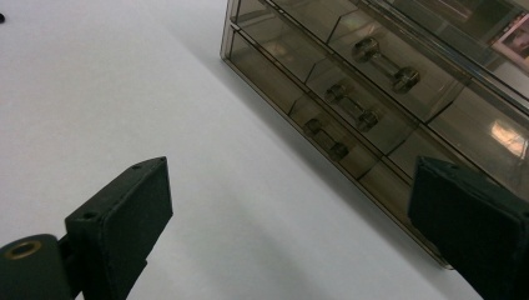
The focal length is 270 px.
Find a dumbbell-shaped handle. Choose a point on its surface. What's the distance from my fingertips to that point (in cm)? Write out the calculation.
Where the fingertips would meet: pixel (285, 165), depth ≈ 11.2 cm
Dumbbell-shaped handle: pixel (404, 76), depth ≈ 14.0 cm
Forward = object depth − fingertip depth = 14.0 − 11.2 = 2.8 cm
Right of the fingertips ≈ 6.4 cm
Down from the fingertips ≈ -4.4 cm
Straight-line distance = √(forward² + right² + down²) = √(2.8² + 6.4² + (-4.4)²) = 8.3 cm
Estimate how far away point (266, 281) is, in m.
0.149
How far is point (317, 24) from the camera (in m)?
0.161
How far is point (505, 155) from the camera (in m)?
0.130
